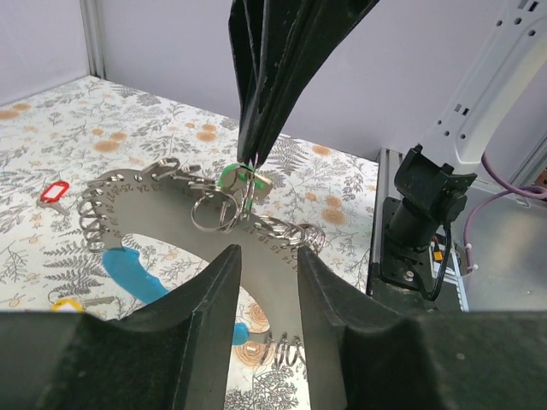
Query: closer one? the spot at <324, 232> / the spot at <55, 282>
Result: spot at <55, 282>
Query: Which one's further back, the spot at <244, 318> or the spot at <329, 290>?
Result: spot at <244, 318>
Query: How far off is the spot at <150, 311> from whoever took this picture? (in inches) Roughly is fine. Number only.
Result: 3
